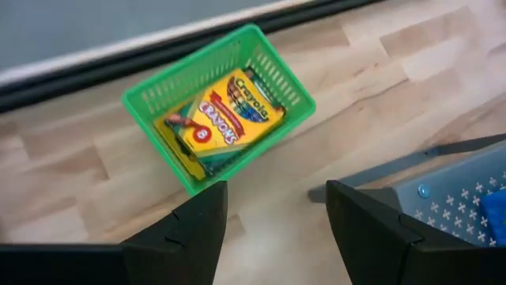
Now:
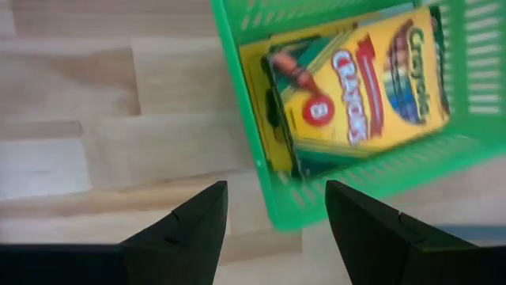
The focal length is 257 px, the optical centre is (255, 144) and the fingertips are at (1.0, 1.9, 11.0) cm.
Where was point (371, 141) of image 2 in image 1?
[240, 139]
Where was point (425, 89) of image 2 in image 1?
[259, 103]
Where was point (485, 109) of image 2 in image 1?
[295, 101]
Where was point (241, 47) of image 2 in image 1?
[154, 121]
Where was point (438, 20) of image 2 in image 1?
[253, 72]
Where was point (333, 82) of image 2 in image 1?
[204, 118]
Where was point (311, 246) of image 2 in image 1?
[255, 222]
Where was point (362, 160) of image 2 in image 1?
[242, 151]
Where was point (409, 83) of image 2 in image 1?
[248, 104]
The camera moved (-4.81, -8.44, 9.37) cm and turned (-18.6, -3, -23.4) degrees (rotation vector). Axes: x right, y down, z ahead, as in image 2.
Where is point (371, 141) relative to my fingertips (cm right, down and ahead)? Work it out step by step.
In image 1: (240, 139)
Lens distortion: small
Corrected for the turn = (240, 139) rotated by (18.6, 3, 23.4) degrees = (274, 51)
Disparity in x = 274 − 371 = -97 px
Pixels from centre = 274 − 255 = 19 px
Depth = (focal length × move right − pixels from centre × move ahead) ÷ disparity = (257 × (-4.81) − 19 × 9.37) ÷ (-97) = (-1236.17 − 178.03) ÷ (-97) = -1414.2 ÷ (-97) = 14.6 cm
Right of the camera = (x − centre x) × depth ÷ focal length = (371 − 255) × 14.6 ÷ 257 = 6.6 cm
Down from the camera = (y − centre y) × depth ÷ focal length = (141 − 144) × 14.6 ÷ 257 = -0.2 cm
From the fingertips = (right, down, depth) − fingertips = (6.6, -0.2, 14.6) − (1.0, 1.9, 11.0) = (5.6, -2.1, 3.6) cm
Between the fingers? no
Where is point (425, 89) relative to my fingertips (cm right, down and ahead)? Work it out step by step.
In image 1: (259, 103)
Lens distortion: small
Corrected for the turn = (259, 103) rotated by (18.6, 3, 23.4) degrees = (309, 20)
Disparity in x = 309 − 425 = -116 px
Pixels from centre = 309 − 255 = 54 px
Depth = (focal length × move right − pixels from centre × move ahead) ÷ disparity = (257 × (-4.81) − 54 × 9.37) ÷ (-116) = (-1236.17 − 505.98) ÷ (-116) = -1742.15 ÷ (-116) = 15.0 cm
Right of the camera ≈ 10.1 cm
Down from the camera ≈ -3.3 cm
From the fingertips = (right, down, depth) − fingertips = (10.1, -3.3, 15.0) − (1.0, 1.9, 11.0) = (9.1, -5.2, 4.0) cm
Between the fingers? no
